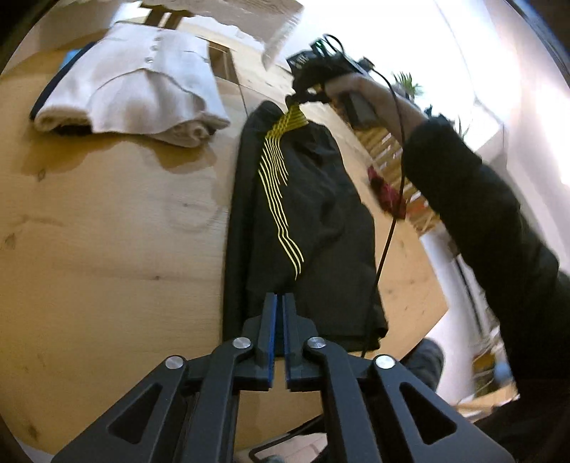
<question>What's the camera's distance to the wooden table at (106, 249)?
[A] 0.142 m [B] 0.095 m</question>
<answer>A</answer>
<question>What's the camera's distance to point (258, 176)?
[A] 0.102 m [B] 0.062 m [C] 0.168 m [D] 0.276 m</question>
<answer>D</answer>
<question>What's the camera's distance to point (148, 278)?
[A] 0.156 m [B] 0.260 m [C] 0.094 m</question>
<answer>A</answer>
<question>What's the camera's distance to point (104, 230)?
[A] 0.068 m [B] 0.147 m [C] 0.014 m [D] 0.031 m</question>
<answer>B</answer>
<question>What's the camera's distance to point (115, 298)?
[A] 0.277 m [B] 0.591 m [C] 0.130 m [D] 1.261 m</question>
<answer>C</answer>
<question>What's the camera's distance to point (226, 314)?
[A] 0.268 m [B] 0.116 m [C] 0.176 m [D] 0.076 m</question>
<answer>C</answer>
